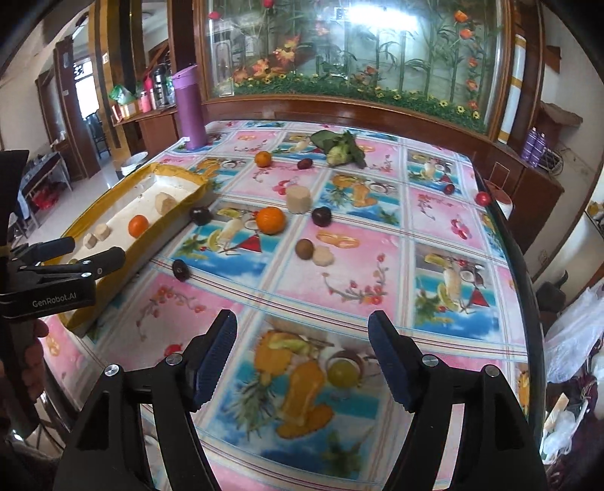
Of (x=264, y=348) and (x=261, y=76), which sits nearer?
(x=264, y=348)

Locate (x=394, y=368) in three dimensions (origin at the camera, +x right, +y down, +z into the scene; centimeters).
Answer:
(3.6, 4.4, 7.5)

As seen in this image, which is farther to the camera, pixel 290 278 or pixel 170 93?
pixel 170 93

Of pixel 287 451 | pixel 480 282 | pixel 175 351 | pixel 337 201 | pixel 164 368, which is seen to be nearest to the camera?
pixel 164 368

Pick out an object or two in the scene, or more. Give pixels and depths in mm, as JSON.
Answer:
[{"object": "green grape", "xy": [342, 372], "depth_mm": 174}, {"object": "tray", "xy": [166, 223], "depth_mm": 260}]

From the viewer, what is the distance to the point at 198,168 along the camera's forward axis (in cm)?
42.7

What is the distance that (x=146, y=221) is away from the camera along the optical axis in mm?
280

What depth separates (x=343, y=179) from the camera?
38.5cm

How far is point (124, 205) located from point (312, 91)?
1.174 meters

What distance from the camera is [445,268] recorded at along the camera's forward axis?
24.8cm

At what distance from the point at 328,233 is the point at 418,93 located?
3.989ft

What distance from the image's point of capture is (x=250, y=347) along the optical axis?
19.0cm

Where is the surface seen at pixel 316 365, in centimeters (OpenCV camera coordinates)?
(1.3, 9.5, 18.0)

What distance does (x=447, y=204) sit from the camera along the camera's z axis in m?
0.345

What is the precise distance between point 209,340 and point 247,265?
17.4 cm

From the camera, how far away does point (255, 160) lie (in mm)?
405

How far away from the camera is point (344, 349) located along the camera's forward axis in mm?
189

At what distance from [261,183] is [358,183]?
165 millimetres
